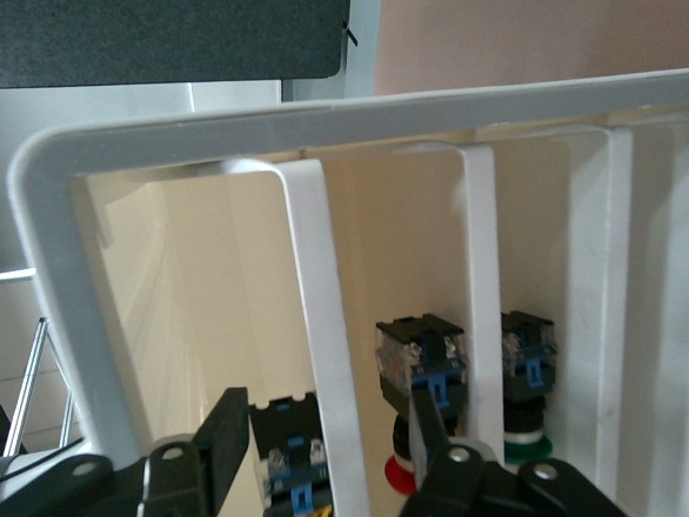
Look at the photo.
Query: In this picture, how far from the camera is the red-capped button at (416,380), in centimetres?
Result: Approx. 19.5 cm
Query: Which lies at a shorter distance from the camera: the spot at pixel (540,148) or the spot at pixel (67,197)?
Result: The spot at pixel (67,197)
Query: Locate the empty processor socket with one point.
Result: Can't see any empty processor socket
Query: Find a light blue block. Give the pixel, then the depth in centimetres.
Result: No light blue block visible
